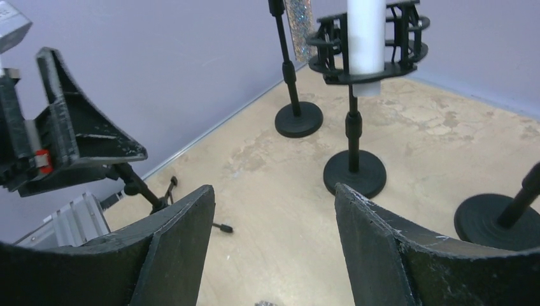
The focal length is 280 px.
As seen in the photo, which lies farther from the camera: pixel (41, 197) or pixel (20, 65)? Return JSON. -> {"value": "pixel (41, 197)"}
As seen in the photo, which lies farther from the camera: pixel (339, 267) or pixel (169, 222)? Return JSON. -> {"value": "pixel (339, 267)"}
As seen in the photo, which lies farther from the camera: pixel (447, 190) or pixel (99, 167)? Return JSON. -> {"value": "pixel (447, 190)"}
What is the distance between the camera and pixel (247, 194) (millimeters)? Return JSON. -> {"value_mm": 531}
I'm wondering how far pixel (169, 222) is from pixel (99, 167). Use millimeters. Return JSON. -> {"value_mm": 303}
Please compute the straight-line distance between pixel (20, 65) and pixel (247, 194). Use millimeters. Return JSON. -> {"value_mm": 433}
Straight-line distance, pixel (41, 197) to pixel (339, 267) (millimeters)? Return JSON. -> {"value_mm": 605}
